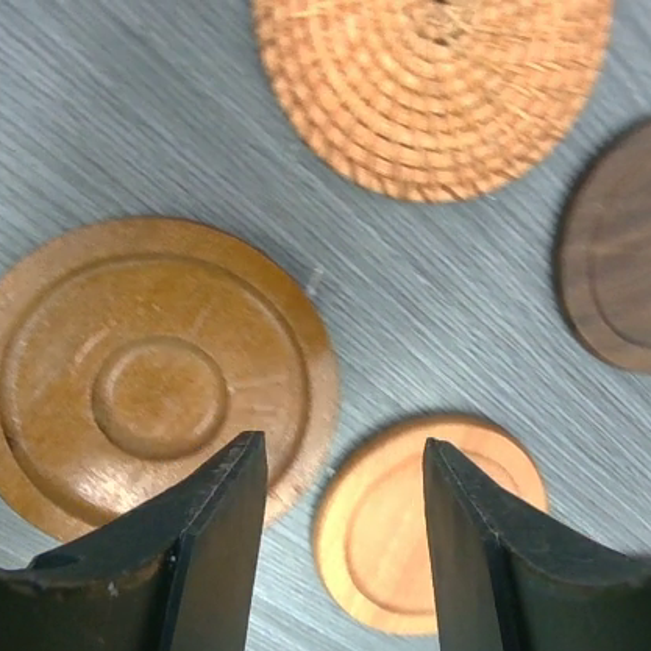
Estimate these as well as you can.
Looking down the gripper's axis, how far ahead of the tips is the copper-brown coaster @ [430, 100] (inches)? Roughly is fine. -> about 4 in
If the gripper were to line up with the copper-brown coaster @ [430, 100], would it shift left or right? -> right
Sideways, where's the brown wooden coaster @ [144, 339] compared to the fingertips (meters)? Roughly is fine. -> left 0.06 m
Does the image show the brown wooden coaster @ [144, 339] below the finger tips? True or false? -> false
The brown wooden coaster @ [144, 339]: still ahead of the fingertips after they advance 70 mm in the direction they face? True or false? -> false
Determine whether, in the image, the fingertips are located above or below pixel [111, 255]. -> below
